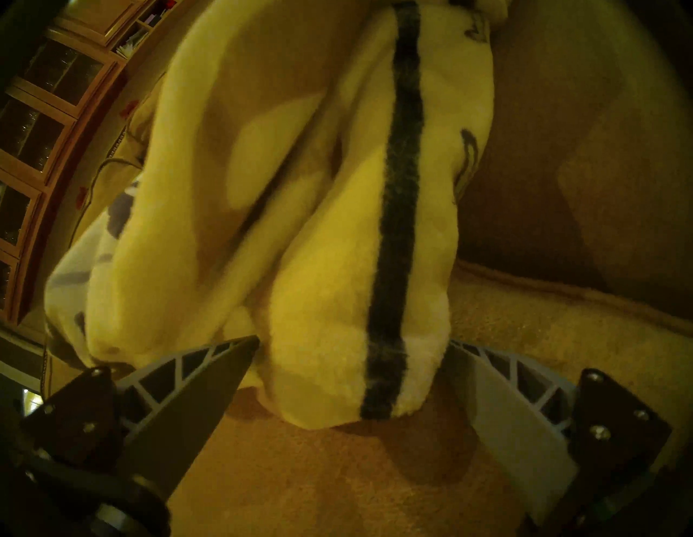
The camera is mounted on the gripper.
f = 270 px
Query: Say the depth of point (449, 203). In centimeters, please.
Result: 9.3
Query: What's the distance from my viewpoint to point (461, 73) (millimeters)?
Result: 101
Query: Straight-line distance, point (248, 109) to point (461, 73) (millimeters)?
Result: 90
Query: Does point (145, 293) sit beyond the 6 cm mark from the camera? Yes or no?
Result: Yes.
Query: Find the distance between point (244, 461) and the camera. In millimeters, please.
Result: 146
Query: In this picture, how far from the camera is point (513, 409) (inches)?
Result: 2.5
